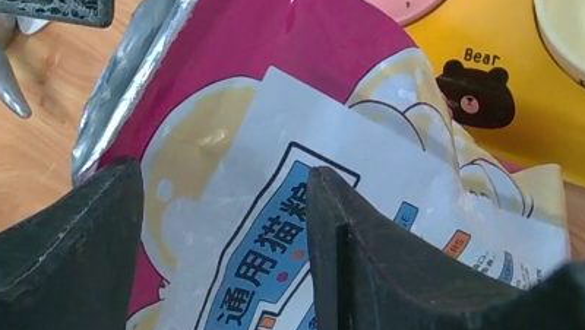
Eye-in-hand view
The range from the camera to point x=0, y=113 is 0.56m.
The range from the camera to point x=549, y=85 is 0.36m.
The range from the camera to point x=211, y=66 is 0.15m.
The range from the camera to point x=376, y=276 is 0.08m.
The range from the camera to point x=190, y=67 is 0.15m.
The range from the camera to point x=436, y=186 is 0.20m.
